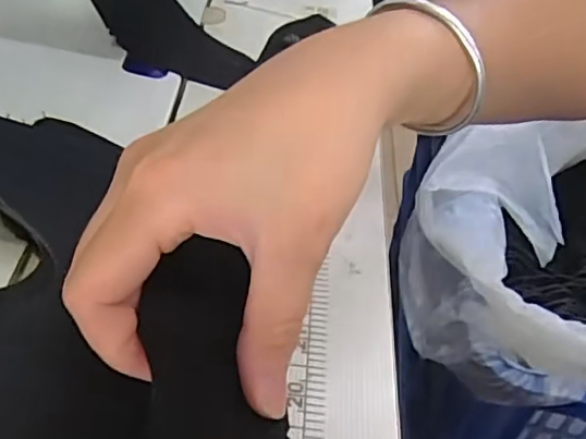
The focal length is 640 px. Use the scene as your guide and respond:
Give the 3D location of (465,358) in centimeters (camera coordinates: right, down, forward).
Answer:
(12.5, 10.1, 48.8)

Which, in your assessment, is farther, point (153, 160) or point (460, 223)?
point (460, 223)

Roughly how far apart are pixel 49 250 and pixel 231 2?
11.60 inches

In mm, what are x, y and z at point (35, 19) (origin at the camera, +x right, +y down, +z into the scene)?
(-154, -119, 366)

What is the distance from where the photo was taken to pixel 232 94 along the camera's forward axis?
0.649ft

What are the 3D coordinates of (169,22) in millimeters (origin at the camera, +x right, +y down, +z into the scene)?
(-79, -125, 395)

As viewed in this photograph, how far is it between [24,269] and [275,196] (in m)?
0.14

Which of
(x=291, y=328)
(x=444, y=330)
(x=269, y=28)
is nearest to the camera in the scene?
(x=291, y=328)

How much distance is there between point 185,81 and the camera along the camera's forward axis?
0.39 m

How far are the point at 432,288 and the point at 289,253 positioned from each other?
37.1cm

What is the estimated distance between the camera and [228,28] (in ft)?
1.44

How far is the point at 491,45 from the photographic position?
25.6 cm

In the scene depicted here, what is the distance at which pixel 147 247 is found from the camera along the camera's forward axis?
0.592ft

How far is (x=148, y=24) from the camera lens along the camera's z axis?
15.24 inches

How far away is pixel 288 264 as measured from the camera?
7.67 inches

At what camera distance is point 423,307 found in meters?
0.54

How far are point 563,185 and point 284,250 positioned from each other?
61.9cm

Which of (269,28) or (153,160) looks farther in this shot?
(269,28)

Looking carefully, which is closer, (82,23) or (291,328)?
(291,328)

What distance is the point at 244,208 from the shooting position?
18.4 cm

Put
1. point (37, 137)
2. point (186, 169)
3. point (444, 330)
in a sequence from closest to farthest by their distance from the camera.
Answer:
point (186, 169)
point (37, 137)
point (444, 330)

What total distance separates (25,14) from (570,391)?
0.44m

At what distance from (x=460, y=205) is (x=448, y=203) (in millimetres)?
10
